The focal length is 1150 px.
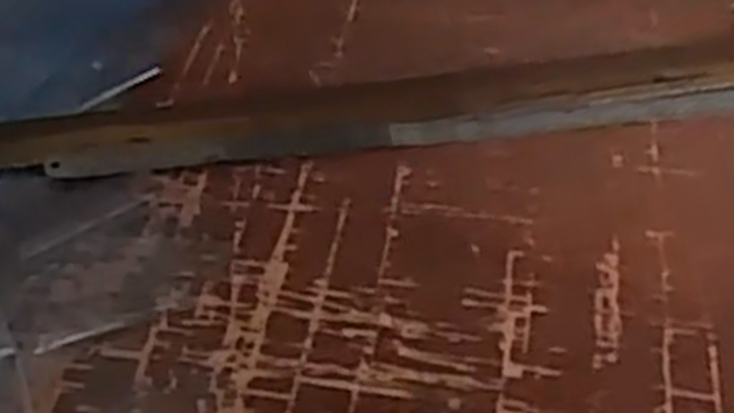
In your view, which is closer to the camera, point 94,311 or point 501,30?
point 94,311

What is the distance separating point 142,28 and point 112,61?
3.9 cm

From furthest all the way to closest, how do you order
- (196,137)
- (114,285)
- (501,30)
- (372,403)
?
(501,30) > (196,137) > (114,285) > (372,403)

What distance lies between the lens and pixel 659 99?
906 millimetres

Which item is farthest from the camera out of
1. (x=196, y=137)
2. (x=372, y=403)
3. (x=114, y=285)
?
(x=196, y=137)

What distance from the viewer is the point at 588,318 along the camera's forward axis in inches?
29.40

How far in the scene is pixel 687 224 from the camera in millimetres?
803

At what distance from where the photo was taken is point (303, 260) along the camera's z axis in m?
0.786

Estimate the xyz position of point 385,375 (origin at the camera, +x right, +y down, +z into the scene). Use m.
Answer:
(0.011, 0.103, 0.715)

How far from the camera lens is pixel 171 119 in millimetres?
901

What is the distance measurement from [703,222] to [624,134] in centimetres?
10.2

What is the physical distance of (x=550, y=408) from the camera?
69.7cm

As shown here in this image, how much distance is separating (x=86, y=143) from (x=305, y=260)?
0.214 metres

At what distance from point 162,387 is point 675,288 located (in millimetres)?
332

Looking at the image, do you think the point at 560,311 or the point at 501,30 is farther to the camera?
the point at 501,30

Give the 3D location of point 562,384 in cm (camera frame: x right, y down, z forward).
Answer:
(11.6, 10.6, 70.9)

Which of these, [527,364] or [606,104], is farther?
[606,104]

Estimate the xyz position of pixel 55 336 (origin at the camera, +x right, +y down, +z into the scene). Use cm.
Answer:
(-20.2, 8.4, 74.0)

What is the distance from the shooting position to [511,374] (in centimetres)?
71.3

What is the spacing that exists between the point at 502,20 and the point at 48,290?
458 millimetres

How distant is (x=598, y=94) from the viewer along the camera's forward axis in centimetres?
91.6

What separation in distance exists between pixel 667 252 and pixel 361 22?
35.4 centimetres

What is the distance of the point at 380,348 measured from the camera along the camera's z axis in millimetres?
731
